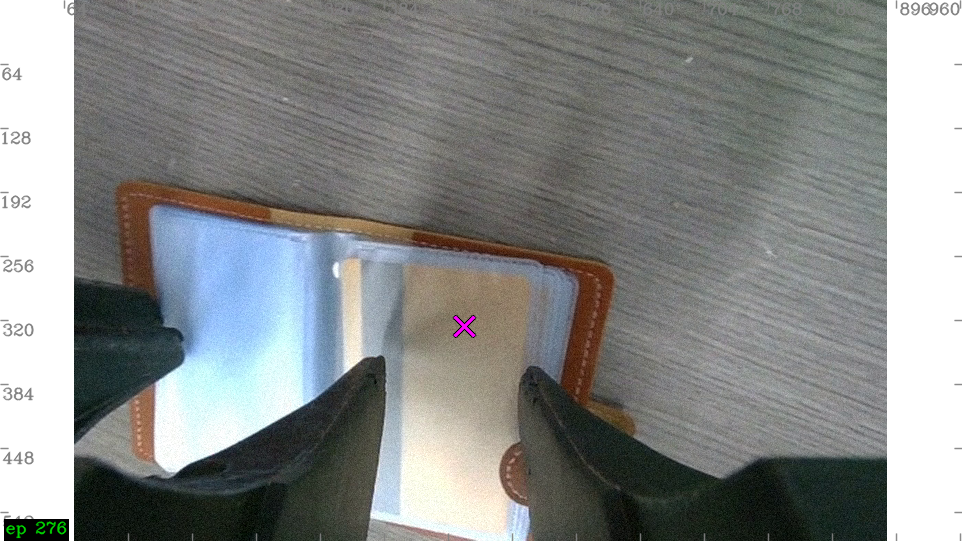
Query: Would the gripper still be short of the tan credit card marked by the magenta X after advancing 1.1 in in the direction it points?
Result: no
